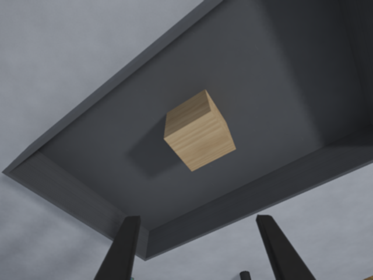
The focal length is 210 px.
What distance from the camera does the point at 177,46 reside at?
181 mm

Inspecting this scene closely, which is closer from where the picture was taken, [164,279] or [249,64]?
[249,64]

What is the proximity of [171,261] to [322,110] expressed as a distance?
0.334 metres

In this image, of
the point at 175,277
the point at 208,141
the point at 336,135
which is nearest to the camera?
the point at 208,141

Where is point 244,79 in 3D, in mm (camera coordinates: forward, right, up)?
(198, 54, 56)

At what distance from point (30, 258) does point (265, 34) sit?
46.8 cm

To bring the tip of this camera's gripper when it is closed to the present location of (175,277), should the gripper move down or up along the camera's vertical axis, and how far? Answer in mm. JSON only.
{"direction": "down", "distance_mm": 221}

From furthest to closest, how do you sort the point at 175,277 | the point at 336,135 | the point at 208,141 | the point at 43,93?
the point at 175,277 > the point at 336,135 > the point at 43,93 > the point at 208,141

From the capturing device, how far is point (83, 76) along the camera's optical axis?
0.196 m

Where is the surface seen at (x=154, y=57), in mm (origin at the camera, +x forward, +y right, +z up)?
(185, -28, 72)

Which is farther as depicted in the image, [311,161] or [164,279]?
[164,279]

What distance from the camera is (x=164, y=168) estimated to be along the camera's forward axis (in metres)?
0.254

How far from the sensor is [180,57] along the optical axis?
186 mm

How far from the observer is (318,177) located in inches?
8.66

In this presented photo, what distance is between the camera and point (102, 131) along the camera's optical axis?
0.225 m

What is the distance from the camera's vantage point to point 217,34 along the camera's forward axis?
0.177 meters

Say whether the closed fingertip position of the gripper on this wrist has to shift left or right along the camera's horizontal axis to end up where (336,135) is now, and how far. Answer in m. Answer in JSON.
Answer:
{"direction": "right", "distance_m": 0.157}

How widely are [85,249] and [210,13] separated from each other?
37.8 cm

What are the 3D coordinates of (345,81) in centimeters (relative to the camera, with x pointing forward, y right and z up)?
(20.1, 14.9, 5.5)

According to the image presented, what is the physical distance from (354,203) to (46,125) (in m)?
0.404

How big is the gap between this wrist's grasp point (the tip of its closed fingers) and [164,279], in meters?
0.376

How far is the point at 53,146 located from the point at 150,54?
0.533ft

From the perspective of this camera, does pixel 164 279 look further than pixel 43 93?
Yes

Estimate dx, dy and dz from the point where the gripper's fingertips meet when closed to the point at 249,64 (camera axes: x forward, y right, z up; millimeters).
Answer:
(76, 50, 108)

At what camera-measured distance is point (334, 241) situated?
13.90 inches

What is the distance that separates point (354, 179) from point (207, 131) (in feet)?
0.760

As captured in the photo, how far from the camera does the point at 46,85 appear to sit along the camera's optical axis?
0.656 ft
